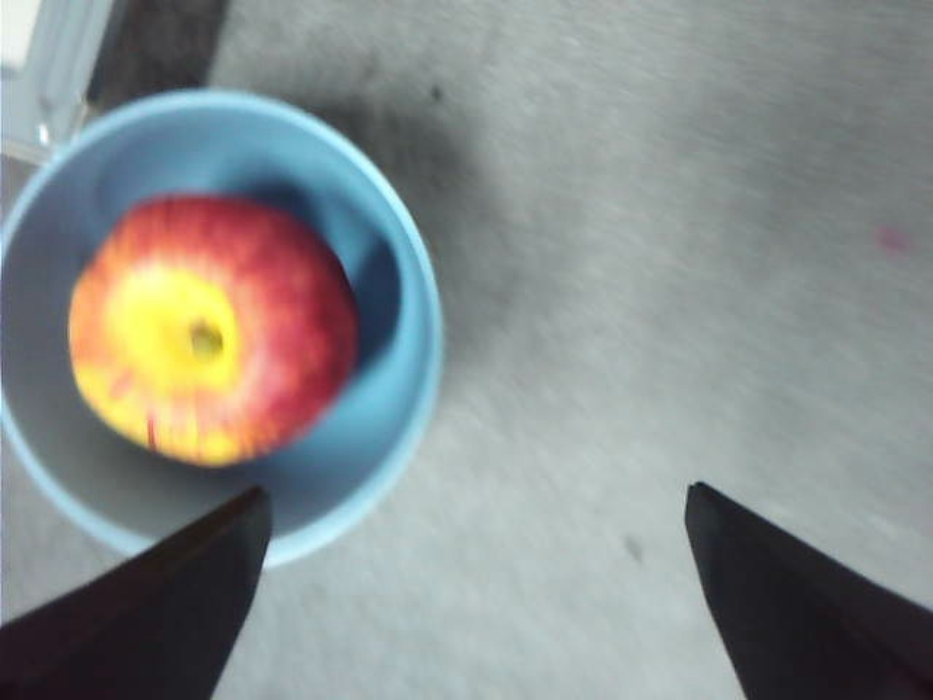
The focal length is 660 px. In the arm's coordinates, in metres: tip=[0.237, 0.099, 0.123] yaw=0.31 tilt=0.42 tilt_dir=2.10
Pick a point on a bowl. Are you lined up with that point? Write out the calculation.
Bowl: pixel (401, 381)
Spot straight below the gripper: (507, 447)
Gap right in the picture ≈ -0.030 m
Gap up in the picture ≈ 0.022 m
Picture right, in the arm's axes = (cos(yaw), sin(yaw)) = (cos(0.31), sin(0.31)) = (0.952, 0.305)
Picture up, in the arm's axes = (-sin(yaw), cos(yaw)) = (-0.305, 0.952)
Move = gap right · picture right + gap up · picture up = -0.030 · (0.952, 0.305) + 0.022 · (-0.305, 0.952) = (-0.035, 0.012) m
Goal = tip + move = (0.237, 0.099) + (-0.035, 0.012) = (0.202, 0.111) m
Length of the move = √((-0.035)² + 0.012²) = 0.037 m
Lined up (within 0.02 m)? 0.037 ≥ 0.02, so no
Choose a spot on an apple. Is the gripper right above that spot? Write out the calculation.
Apple: pixel (210, 328)
Spot straight below the gripper: (507, 447)
Gap right in the picture ≈ -0.071 m
Gap up in the picture ≈ 0.035 m
Picture right, in the arm's axes = (cos(yaw), sin(yaw)) = (cos(0.31), sin(0.31)) = (0.952, 0.305)
Picture up, in the arm's axes = (-sin(yaw), cos(yaw)) = (-0.305, 0.952)
Move = gap right · picture right + gap up · picture up = -0.071 · (0.952, 0.305) + 0.035 · (-0.305, 0.952) = (-0.078, 0.012) m
Goal = tip + move = (0.237, 0.099) + (-0.078, 0.012) = (0.159, 0.111) m
Length of the move = √((-0.078)² + 0.012²) = 0.079 m
Lined up (within 0.02 m)? 0.079 ≥ 0.02, so no
